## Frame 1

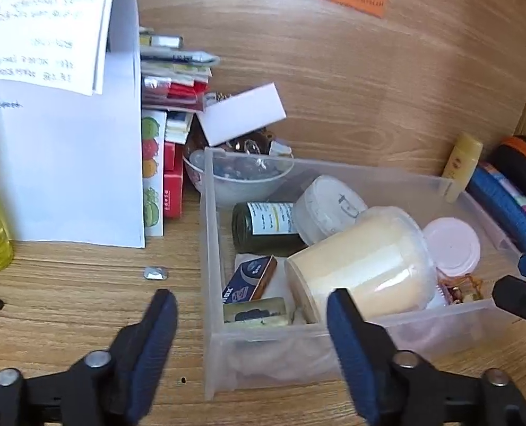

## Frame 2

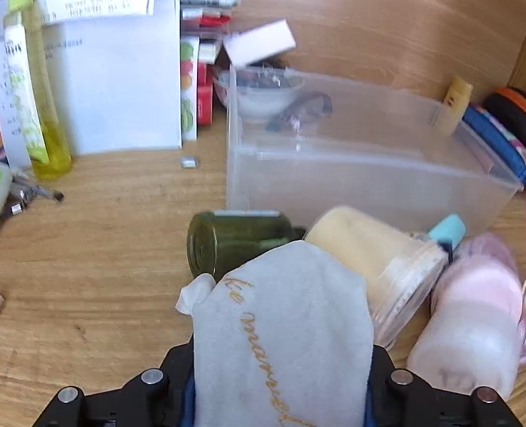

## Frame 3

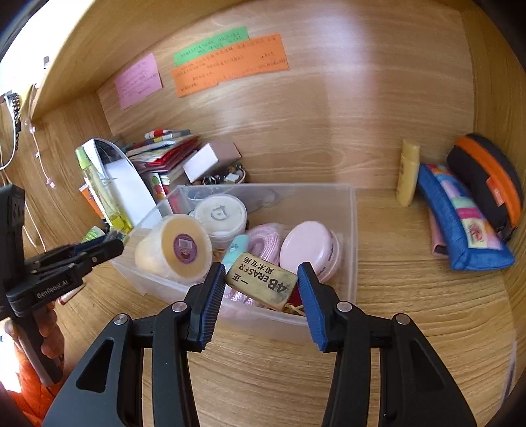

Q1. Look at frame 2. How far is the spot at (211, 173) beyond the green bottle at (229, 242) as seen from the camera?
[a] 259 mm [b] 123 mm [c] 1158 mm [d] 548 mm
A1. b

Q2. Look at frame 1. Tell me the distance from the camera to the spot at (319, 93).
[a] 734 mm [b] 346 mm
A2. b

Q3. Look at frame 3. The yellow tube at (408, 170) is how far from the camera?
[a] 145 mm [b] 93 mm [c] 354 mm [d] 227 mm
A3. d

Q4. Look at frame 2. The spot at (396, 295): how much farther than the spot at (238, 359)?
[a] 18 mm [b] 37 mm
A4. b

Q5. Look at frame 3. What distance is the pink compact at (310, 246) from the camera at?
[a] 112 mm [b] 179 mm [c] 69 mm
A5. b

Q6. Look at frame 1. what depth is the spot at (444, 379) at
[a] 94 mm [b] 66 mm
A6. b

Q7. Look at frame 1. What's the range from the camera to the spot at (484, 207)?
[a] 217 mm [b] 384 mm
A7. b

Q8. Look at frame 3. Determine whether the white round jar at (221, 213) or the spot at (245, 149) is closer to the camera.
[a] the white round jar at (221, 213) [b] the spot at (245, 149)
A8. a

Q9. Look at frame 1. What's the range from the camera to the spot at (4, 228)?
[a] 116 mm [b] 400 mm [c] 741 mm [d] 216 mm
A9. d

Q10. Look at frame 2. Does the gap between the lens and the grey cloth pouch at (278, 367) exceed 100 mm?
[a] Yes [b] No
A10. b

